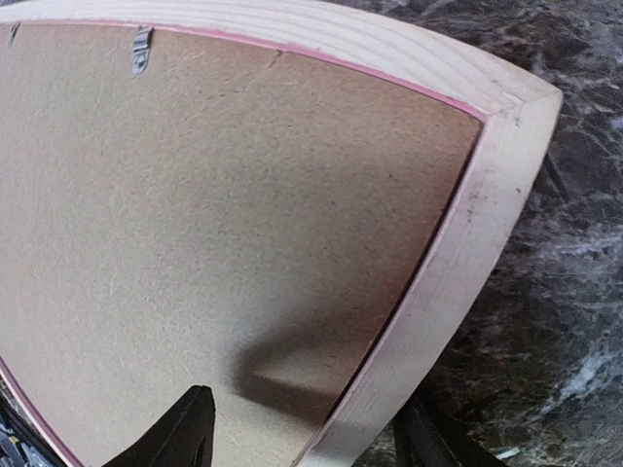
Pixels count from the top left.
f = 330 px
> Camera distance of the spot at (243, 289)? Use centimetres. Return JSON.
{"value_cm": 10.2}
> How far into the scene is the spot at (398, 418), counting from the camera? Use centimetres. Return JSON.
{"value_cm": 9.1}
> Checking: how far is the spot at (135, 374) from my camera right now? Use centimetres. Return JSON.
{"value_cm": 12.8}
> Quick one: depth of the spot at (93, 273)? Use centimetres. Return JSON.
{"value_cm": 12.8}
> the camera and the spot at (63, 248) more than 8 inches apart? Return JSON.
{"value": false}
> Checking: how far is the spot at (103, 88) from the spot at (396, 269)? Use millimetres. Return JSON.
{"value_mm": 131}
